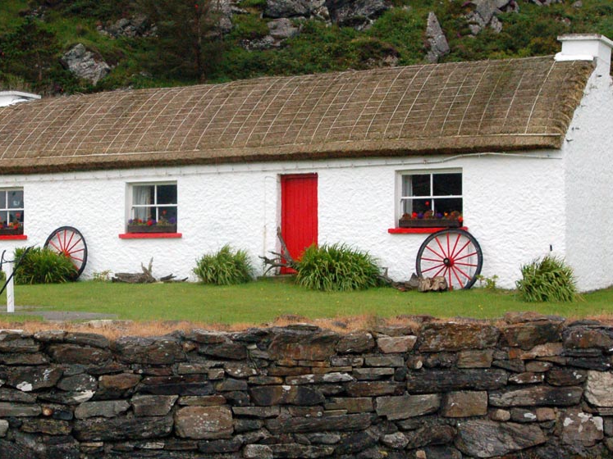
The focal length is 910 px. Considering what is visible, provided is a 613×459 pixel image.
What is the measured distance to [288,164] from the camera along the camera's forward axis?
18188 mm

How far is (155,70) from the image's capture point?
4014 centimetres

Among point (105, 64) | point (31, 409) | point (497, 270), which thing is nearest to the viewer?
point (31, 409)

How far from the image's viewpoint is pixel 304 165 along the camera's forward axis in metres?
18.1

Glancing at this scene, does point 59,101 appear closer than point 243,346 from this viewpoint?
No

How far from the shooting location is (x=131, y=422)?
9332 millimetres

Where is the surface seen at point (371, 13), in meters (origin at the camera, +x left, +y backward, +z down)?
(-3.35, -47.12, -11.16)

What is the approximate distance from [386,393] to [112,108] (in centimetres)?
1428

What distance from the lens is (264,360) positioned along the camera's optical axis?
945cm

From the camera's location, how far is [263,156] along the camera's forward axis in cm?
1817

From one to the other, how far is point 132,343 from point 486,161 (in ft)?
29.9

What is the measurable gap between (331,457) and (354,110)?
10.2 m

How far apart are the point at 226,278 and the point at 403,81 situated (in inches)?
221

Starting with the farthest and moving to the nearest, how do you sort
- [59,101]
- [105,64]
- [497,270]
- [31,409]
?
1. [105,64]
2. [59,101]
3. [497,270]
4. [31,409]

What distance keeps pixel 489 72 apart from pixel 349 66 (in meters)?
23.2

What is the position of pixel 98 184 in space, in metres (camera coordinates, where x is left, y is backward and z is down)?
(4.57, -20.03, -0.98)

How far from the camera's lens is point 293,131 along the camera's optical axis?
18423 millimetres

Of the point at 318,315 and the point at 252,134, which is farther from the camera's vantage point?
the point at 252,134

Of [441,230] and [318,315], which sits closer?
[318,315]

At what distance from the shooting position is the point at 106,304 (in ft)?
47.5

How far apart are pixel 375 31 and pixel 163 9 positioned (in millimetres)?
10911

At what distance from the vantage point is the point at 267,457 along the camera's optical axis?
30.7 ft

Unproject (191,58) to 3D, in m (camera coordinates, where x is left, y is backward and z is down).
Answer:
(5.05, -40.14, -7.52)
